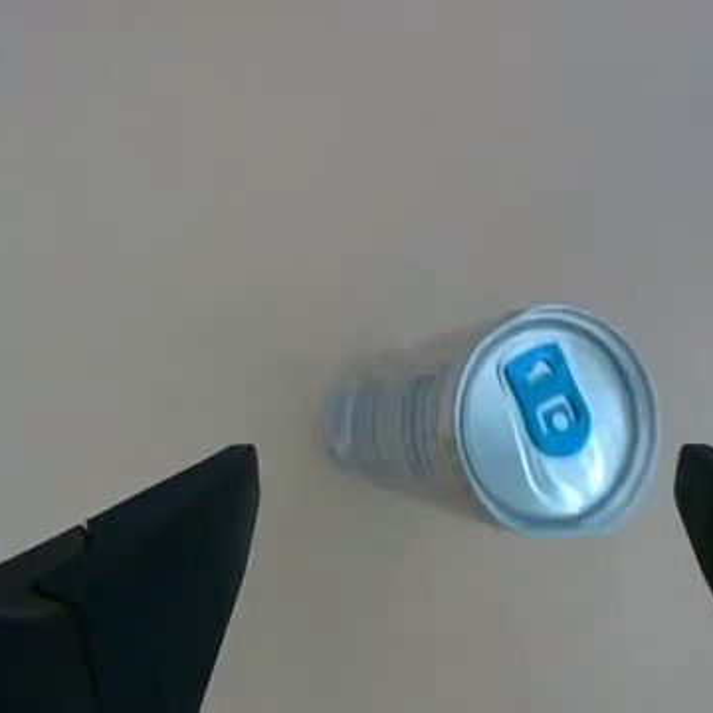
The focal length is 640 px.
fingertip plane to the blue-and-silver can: 2.9 centimetres
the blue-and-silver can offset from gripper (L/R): right by 0.9 centimetres
